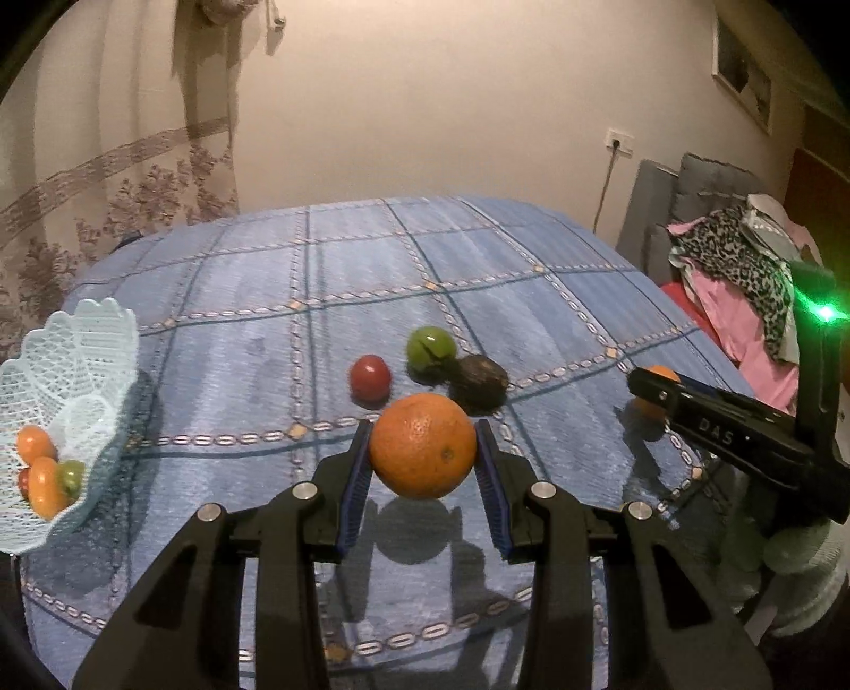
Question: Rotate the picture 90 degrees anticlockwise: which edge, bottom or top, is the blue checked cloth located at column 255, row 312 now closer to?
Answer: bottom

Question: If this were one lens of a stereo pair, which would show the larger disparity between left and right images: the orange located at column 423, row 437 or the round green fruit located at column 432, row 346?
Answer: the orange

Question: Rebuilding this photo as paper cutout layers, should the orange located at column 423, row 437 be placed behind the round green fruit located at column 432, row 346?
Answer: no

